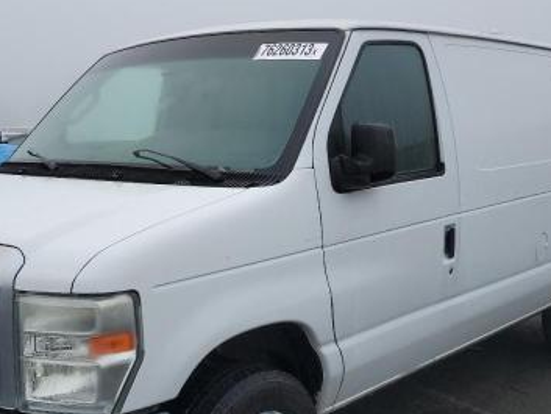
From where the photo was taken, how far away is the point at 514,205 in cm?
431

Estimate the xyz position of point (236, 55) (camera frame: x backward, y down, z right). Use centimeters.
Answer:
(-353, -68, -18)

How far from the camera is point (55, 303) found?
90.5 inches

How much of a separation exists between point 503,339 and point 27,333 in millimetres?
4673

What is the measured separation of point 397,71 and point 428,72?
0.24m

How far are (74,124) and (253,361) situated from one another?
1580mm

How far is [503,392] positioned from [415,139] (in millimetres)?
2129

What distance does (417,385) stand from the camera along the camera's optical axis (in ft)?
16.5

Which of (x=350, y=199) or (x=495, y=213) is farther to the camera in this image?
(x=495, y=213)

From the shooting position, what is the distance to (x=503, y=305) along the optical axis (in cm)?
431

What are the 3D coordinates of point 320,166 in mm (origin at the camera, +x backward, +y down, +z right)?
(-3076, -158, 177)

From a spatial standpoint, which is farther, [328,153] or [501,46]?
[501,46]

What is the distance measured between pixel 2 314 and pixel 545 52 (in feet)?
12.6

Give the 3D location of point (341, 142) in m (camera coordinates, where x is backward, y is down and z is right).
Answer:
(-3.21, -0.26, 0.27)

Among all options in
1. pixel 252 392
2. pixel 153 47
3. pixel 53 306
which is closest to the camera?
pixel 53 306

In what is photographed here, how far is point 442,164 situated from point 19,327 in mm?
2219

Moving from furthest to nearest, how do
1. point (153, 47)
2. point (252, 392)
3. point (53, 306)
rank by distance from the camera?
point (153, 47), point (252, 392), point (53, 306)

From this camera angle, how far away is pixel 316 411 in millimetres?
3107

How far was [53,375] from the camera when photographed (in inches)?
91.6

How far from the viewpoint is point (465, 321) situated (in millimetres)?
3984

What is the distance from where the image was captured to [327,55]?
3319mm

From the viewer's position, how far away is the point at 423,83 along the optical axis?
381cm

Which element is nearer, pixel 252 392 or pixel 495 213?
pixel 252 392
